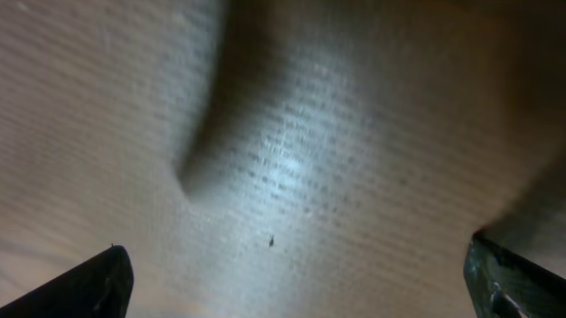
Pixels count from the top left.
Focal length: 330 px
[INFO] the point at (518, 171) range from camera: 78 mm.
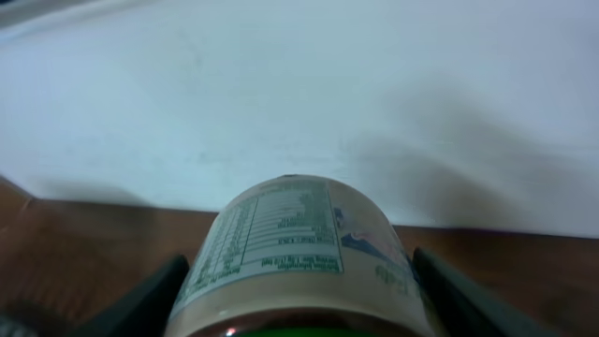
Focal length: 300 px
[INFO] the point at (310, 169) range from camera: 401 mm.
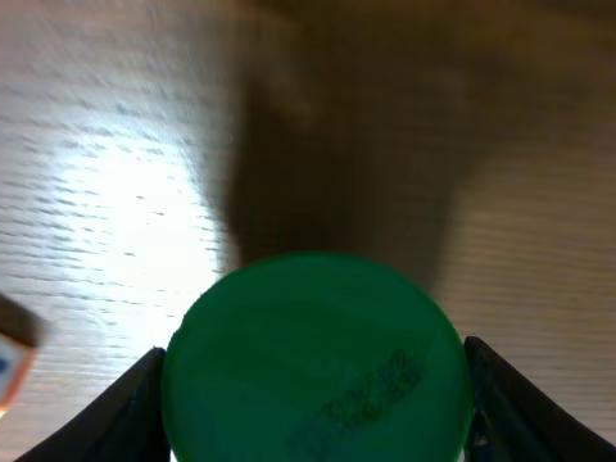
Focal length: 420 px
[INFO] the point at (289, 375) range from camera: 73 mm.
